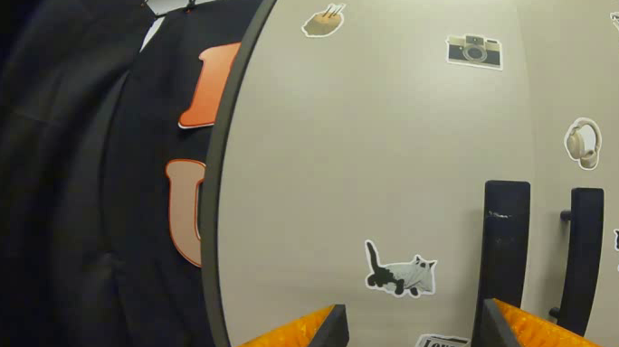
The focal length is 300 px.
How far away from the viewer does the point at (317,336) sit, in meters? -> 0.118
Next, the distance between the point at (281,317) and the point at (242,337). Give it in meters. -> 0.054
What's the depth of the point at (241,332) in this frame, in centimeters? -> 23.3
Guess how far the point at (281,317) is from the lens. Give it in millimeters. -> 227
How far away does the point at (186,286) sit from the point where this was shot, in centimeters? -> 89.4
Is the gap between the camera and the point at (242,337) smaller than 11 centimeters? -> No.
